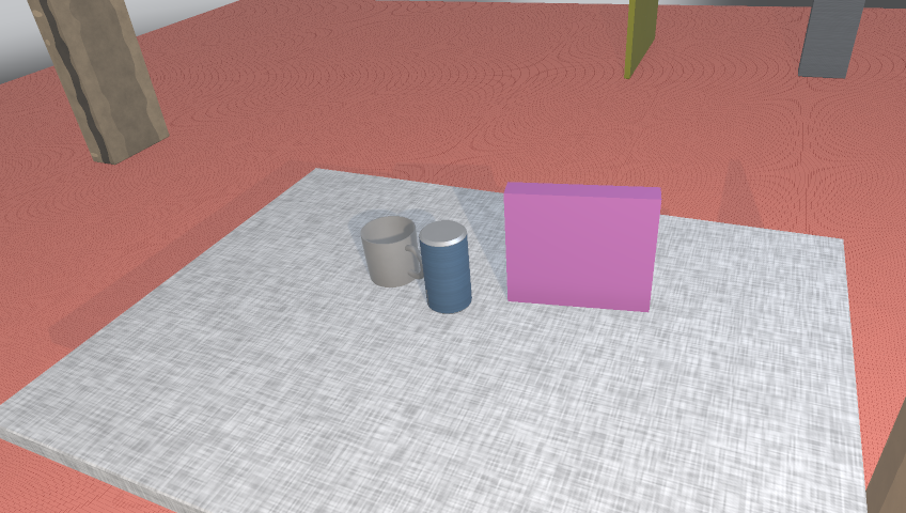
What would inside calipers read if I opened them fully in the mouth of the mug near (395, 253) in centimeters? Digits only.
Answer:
8.1
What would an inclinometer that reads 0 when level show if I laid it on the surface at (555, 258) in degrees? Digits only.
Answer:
90
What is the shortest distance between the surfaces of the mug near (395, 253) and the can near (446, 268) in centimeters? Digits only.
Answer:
0.9
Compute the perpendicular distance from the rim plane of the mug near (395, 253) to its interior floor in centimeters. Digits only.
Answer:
7.2
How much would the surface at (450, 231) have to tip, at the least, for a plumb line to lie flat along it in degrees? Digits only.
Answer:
90
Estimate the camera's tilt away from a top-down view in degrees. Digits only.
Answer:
57
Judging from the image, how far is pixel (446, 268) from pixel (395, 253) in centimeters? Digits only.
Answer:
11.1
